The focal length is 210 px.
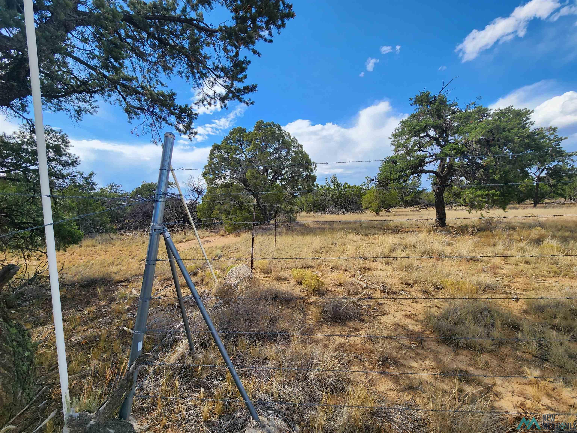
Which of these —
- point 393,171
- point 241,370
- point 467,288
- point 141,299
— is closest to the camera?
point 141,299

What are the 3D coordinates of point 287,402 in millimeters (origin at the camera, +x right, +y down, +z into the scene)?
(-14, 1803, 2051)

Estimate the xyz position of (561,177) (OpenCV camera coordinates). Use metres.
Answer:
(14.41, -2.07, 11.16)

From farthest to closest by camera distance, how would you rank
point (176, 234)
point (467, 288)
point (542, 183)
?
1. point (176, 234)
2. point (542, 183)
3. point (467, 288)

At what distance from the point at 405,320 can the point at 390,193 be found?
15614 millimetres

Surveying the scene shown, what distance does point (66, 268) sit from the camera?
696 centimetres

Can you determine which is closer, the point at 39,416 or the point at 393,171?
the point at 39,416

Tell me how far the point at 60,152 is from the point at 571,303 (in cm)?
999

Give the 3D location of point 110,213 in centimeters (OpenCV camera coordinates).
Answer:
(-1264, -22, 1504)

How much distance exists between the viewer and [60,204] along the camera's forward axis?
4828mm

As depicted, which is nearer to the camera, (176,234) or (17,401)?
(17,401)

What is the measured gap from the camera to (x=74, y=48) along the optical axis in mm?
3094

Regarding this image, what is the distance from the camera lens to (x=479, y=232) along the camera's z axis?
880 centimetres

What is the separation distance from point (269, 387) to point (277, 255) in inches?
196

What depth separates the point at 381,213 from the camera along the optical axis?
2333 centimetres

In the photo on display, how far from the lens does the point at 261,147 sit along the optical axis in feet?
43.2

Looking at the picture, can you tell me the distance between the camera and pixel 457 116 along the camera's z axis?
973cm

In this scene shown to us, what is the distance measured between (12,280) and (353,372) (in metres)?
7.49

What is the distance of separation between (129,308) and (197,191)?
12.1 ft

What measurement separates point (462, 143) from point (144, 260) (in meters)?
14.0

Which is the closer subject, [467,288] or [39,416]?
[39,416]

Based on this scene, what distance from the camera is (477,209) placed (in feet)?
29.8

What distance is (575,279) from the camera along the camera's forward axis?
14.8 feet
